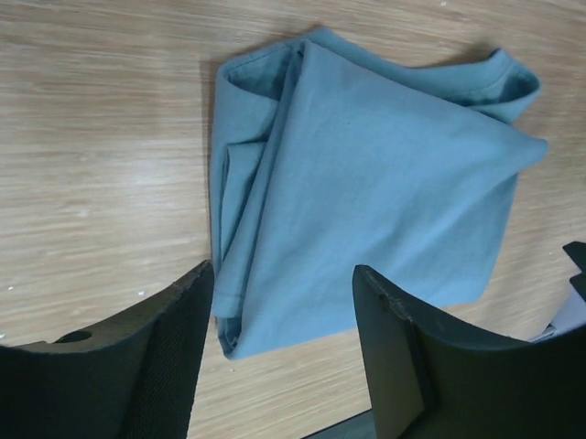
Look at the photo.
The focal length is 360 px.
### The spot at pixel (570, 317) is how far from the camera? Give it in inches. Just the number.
28

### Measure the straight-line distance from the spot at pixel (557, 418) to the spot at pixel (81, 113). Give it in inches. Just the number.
8

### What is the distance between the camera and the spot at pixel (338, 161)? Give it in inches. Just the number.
8

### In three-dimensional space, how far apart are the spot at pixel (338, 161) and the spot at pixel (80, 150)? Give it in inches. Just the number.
5

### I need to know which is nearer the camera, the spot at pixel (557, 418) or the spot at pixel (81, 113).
spot at pixel (557, 418)

